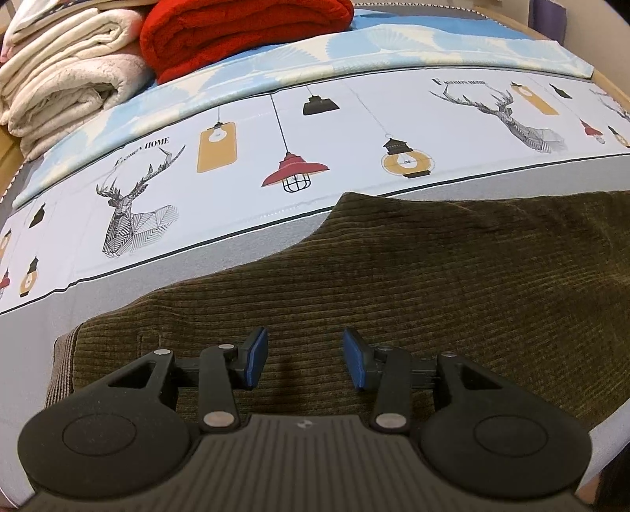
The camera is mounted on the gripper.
> Could you estimate how far the olive corduroy pants at (x=433, y=284) is from the camera? I need it in m. A rough figure will do.
0.22
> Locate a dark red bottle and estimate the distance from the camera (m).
dark red bottle not visible
> Please estimate how far point (x=182, y=150) lies from point (x=360, y=106). I need it in m. A rough figure will do.
0.28
> Please report the distance between the lens and point (x=156, y=244). I need it in m. A rough figure will do.
0.31
